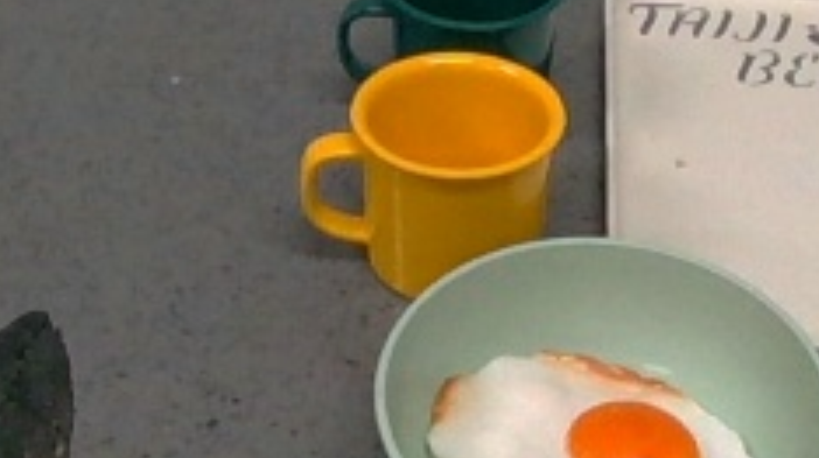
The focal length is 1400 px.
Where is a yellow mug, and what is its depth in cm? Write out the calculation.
Location: (456, 134)
Edges: (369, 254), (528, 72)
Apparent span = sqrt((528 - 369)^2 + (254 - 72)^2) = 242 px
True span: about 9.0 cm
Distance = focal length * true span / apparent span = 1400 * 9.0 / 242 = 52.1 cm
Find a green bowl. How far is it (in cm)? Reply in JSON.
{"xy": [603, 298], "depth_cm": 46.6}
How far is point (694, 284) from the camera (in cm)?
45.7
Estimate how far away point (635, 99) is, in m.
0.64
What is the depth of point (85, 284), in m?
0.52
